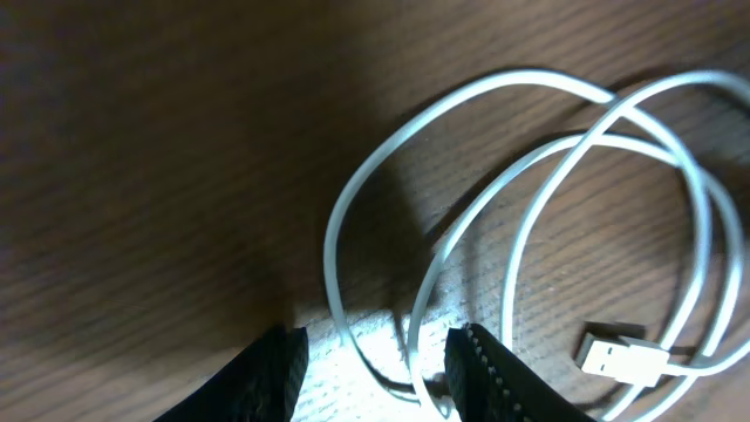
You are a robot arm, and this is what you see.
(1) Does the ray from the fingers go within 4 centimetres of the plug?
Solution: no
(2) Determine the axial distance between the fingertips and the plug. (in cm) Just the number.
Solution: 1.6
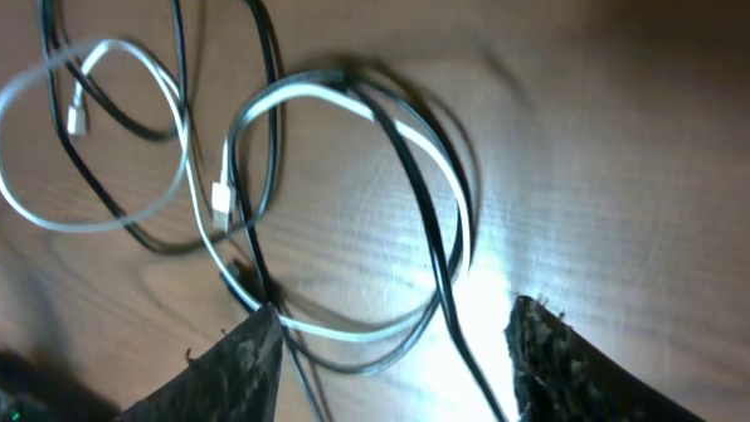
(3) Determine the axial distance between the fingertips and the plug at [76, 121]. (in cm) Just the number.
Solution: 21.5
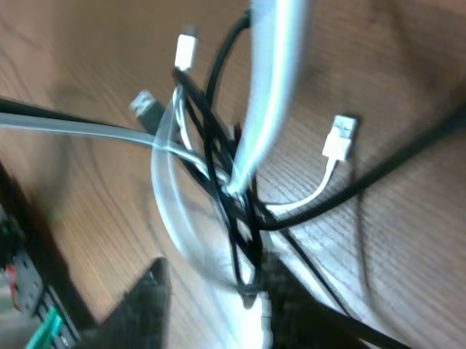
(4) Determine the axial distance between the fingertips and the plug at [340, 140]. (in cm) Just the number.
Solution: 11.2
